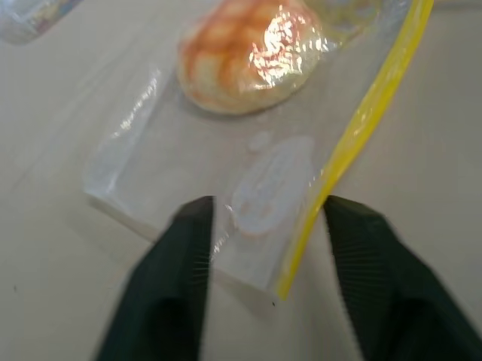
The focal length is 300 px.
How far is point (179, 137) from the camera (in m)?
0.166
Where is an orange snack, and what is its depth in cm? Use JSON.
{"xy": [246, 56], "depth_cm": 15.5}
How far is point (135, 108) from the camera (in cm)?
18.2
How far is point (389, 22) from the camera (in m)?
0.159
